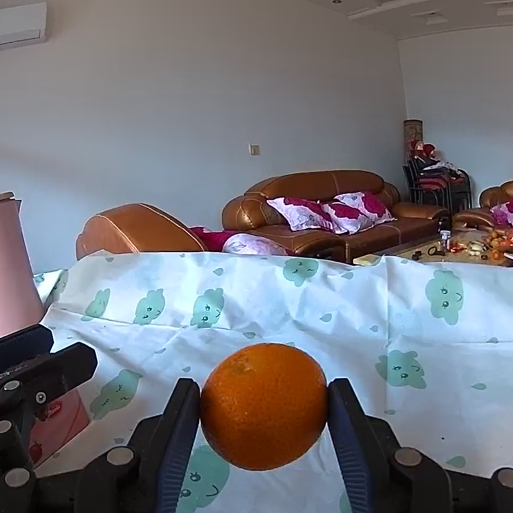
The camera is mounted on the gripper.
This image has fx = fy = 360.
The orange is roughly 4.1 cm across.
